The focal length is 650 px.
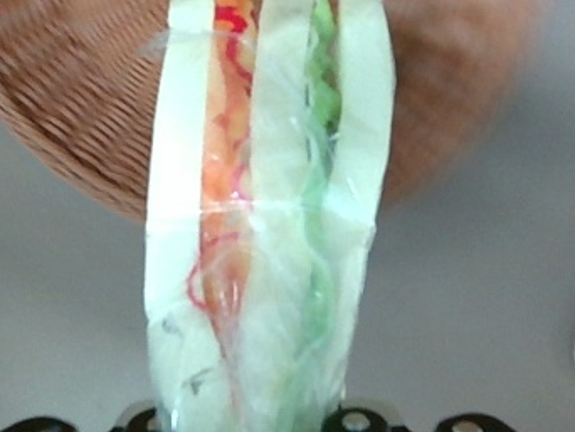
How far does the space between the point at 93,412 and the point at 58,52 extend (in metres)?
0.277

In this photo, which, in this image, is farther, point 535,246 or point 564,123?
point 535,246

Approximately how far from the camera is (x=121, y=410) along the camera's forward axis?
0.496m

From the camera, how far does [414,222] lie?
375mm

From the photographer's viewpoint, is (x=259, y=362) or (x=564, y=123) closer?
(x=259, y=362)

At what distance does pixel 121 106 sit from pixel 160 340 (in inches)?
10.90

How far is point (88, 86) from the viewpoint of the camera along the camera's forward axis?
1.208 feet

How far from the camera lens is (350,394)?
43.9cm

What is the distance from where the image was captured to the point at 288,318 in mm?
117

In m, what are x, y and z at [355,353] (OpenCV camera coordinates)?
(0.044, 0.087, 0.424)

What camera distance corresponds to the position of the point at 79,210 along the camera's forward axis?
43.1 cm

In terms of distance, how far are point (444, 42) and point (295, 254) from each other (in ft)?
0.723

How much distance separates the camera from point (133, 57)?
1.170 feet

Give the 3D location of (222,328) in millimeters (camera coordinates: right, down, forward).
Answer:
(-11, 19, 116)

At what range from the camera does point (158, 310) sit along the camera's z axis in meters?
0.120

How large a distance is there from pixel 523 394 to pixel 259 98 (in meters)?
0.340

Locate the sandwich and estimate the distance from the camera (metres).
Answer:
(264,254), 0.120 metres
